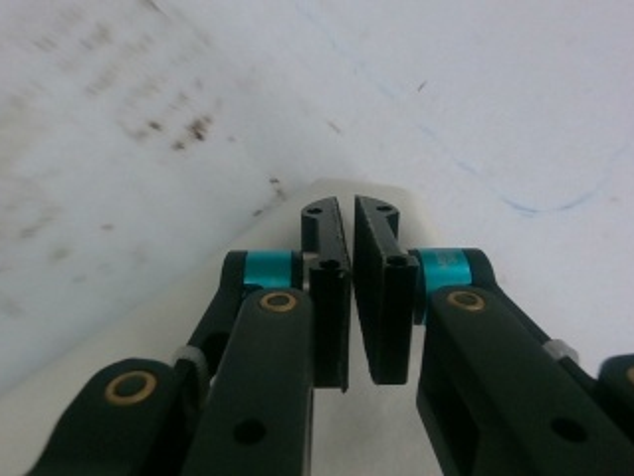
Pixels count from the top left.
### Is the surface at 357,229 more in the foreground than the surface at 308,80? Reply YES or NO.
YES.

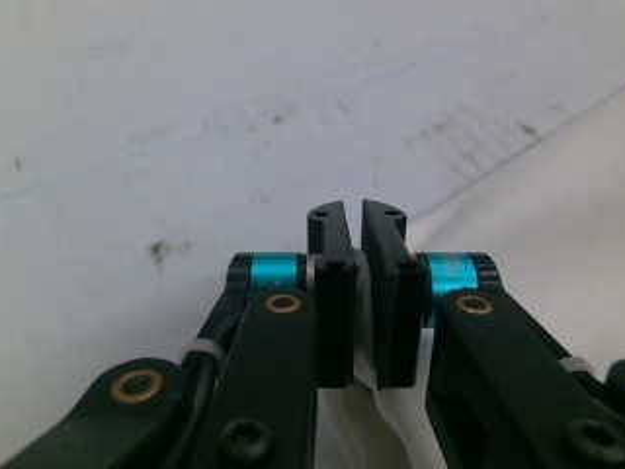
### Is the surface at 291,106 more in the foreground than the surface at 67,233? Reply YES or NO.
NO.

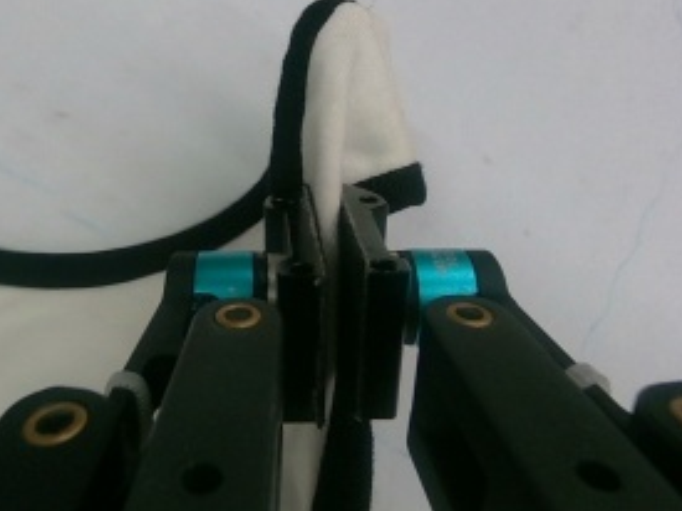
### Is the surface at 331,150 more in the foreground than the surface at 169,306? Reply YES or NO.
NO.

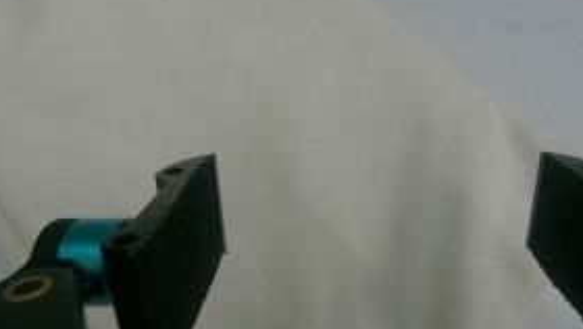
### Is the surface at 205,182 more in the foreground than the surface at 255,69? Reply YES or NO.
YES.

